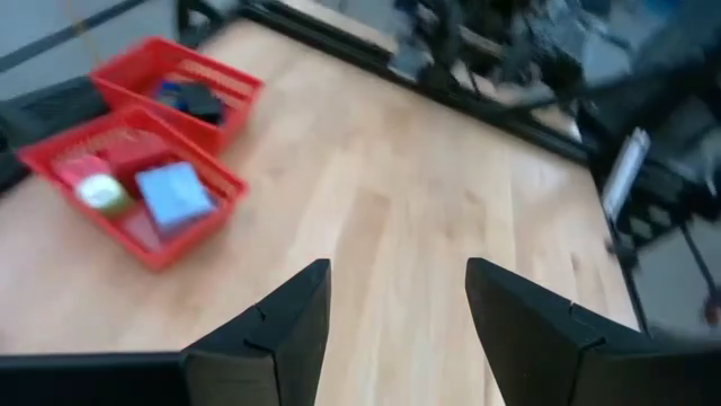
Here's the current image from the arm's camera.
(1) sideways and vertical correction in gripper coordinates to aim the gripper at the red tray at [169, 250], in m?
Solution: 0.176 to the left, 0.085 down
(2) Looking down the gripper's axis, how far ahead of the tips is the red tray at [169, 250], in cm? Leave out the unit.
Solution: 18.0
